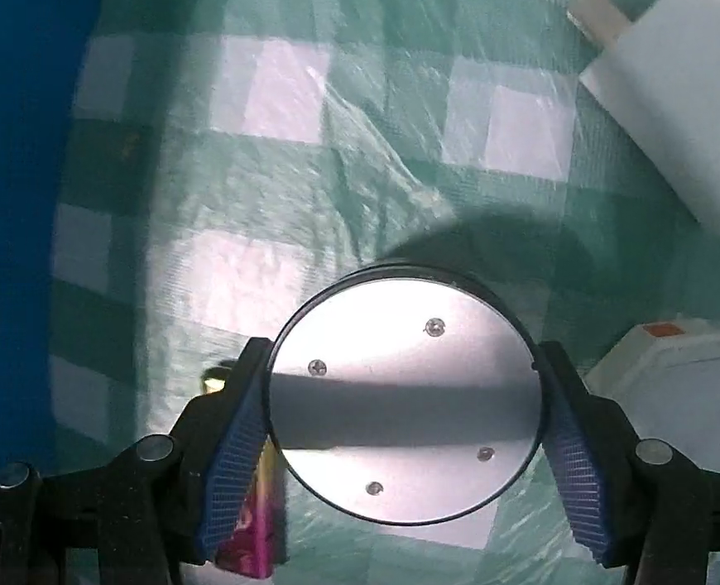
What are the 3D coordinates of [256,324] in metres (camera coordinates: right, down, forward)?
(-0.032, 0.010, 0.155)

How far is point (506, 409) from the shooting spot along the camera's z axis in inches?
4.17

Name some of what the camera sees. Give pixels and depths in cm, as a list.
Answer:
- green checked cloth [342,35]: 13.4 cm
- orange label [664,330]: 12.3 cm
- round silver disc [408,408]: 10.8 cm
- white flat charger [706,110]: 9.4 cm

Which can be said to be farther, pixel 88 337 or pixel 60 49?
pixel 88 337

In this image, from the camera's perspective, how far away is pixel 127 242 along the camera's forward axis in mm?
159

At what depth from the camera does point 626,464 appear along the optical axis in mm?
75

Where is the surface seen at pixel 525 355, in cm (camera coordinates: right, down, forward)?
(3.5, 1.4, 10.4)

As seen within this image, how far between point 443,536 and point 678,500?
0.108 m

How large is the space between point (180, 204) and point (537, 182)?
108 millimetres

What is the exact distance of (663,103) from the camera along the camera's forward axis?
97 mm

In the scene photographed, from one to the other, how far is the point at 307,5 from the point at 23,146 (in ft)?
0.340

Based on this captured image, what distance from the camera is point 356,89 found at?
136 millimetres

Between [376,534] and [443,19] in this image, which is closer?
[443,19]

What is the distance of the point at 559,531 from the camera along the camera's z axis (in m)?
0.150

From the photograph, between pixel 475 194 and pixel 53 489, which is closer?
pixel 53 489

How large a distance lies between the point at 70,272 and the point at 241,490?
118mm

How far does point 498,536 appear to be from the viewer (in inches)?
6.07

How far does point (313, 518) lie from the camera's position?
16.5 cm
